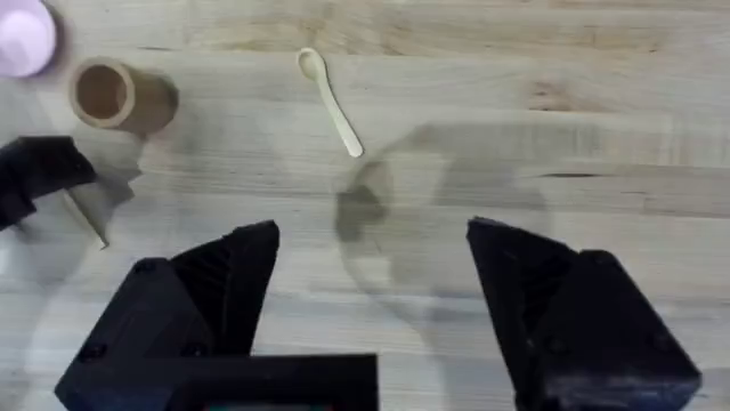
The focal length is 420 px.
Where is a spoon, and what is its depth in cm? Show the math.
Position in the image: (329, 101)
Opposite edges: (303, 47), (358, 156)
Apparent size = sqrt((358 - 303)^2 + (156 - 47)^2) = 122 px
Physical size ≈ 11.3 cm
Distance = focal length * physical size / apparent size = 420 * 11.3 / 122 = 38.9 cm
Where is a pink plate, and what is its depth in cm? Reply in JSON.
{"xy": [23, 34], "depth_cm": 39.1}
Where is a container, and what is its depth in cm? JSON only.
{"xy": [108, 94], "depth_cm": 37.5}
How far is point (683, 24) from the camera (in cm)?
37.3
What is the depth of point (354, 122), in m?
0.391
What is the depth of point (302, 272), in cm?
40.6
